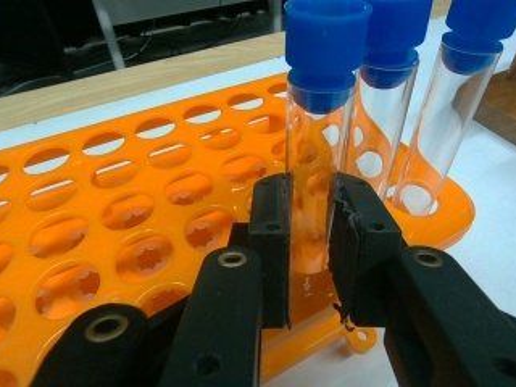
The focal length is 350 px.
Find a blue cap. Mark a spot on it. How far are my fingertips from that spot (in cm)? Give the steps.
Where the fingertips would meet: at (305, 217), depth ≈ 11.4 cm
Blue cap: at (326, 24), depth ≈ 5.4 cm
Forward = object depth - fingertip depth = 5.4 - 11.4 = -6.0 cm
Right of the fingertips ≈ -0.2 cm
Down from the fingertips ≈ -3.3 cm
Straight-line distance = sqrt(forward^2 + right^2 + down^2) = sqrt((-6.0)^2 + (-0.2)^2 + (-3.3)^2) = 6.9 cm
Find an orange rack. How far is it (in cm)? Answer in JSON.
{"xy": [84, 216], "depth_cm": 12.0}
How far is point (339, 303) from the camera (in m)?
0.088
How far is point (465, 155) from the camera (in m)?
0.216
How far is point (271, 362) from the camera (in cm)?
9.7
